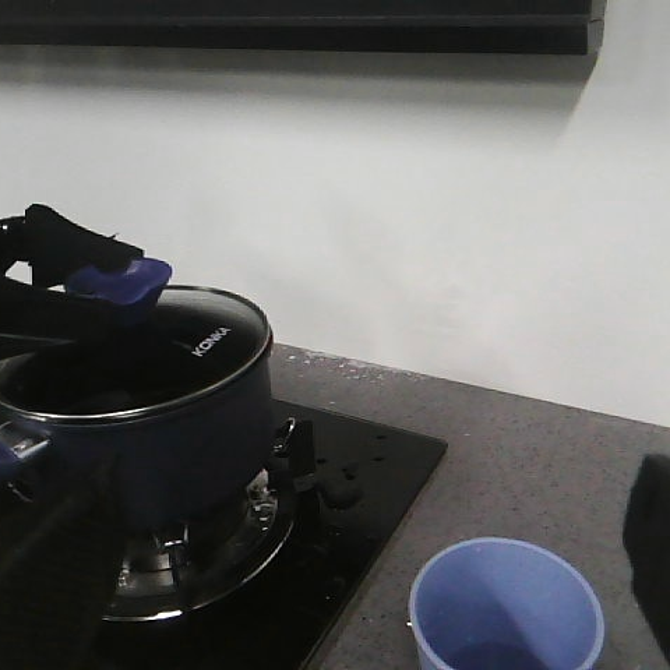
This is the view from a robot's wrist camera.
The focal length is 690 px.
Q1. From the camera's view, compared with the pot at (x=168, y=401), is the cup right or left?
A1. right

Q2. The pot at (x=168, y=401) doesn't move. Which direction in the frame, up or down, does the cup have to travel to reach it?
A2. up

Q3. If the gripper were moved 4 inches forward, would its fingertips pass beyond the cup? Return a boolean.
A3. false

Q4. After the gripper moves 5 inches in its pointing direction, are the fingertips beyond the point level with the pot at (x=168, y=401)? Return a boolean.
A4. false

